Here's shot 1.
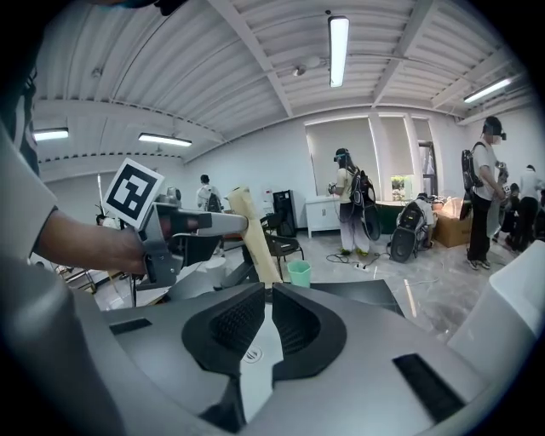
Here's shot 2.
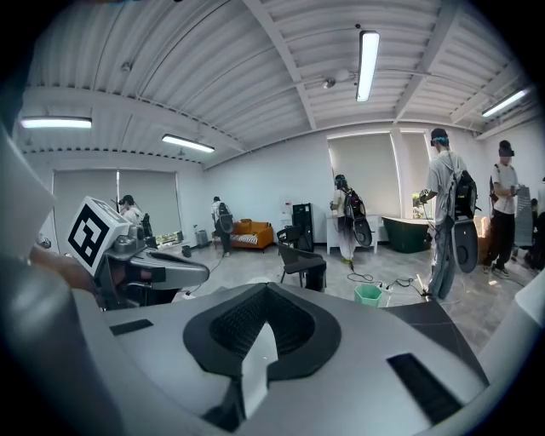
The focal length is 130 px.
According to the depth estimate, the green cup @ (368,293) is 27.9 cm from the camera.
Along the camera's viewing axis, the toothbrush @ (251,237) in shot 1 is 20.9 cm out.
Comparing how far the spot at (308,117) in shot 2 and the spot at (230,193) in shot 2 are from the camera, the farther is the spot at (230,193) in shot 2.
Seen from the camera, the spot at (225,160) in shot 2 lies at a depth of 351.5 cm.
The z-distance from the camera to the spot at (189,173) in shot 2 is 361.2 cm.
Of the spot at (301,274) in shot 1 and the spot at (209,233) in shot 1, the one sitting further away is the spot at (301,274) in shot 1.
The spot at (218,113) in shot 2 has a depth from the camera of 184.6 cm.
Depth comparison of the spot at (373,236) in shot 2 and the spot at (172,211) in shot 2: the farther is the spot at (172,211) in shot 2.
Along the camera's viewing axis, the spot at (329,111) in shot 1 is 229.6 cm out.
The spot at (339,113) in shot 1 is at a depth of 224.5 cm.
